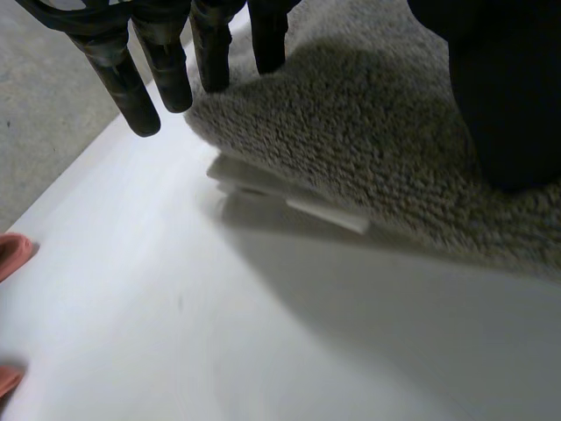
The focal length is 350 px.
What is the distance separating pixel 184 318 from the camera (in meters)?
0.170

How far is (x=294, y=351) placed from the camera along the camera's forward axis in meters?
0.126

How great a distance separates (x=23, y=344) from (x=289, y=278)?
23.2cm

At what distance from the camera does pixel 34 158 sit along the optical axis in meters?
0.554

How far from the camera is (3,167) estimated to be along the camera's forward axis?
1.761 ft

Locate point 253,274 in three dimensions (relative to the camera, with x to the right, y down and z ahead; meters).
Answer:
(-0.013, 0.029, 0.162)

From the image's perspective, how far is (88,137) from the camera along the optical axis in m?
0.583

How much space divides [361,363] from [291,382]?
2.6 centimetres

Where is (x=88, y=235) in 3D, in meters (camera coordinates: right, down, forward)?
(-0.174, 0.020, 0.310)

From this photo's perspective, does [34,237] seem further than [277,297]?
Yes

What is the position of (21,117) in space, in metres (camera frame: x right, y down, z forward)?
(-0.401, -0.149, 0.527)

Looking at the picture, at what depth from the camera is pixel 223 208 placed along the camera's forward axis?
8.23 inches

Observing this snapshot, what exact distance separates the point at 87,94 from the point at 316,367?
60.8cm

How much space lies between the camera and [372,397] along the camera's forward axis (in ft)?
0.338

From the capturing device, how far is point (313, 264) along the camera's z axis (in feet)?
0.479

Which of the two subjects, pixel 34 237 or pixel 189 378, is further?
pixel 34 237

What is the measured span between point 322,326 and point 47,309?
243 mm

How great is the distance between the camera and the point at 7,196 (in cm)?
55.1

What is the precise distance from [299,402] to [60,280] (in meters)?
0.255

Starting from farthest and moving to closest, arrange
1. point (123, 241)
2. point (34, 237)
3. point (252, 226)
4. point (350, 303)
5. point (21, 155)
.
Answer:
point (21, 155), point (34, 237), point (123, 241), point (252, 226), point (350, 303)

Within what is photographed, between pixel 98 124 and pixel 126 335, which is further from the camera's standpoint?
pixel 98 124

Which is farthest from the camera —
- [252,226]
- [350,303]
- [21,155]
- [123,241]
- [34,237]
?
[21,155]
